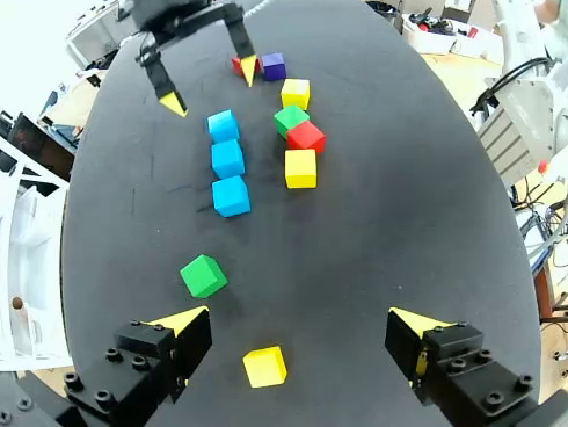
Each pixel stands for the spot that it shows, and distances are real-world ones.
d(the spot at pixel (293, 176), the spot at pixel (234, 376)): 21.2 centimetres
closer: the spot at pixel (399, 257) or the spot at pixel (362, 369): The spot at pixel (362, 369)
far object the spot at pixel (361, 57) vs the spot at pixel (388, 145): The spot at pixel (361, 57)
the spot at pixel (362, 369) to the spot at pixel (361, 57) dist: 43.6 centimetres
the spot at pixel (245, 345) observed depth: 21.5 centimetres
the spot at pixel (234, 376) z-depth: 20.5 centimetres
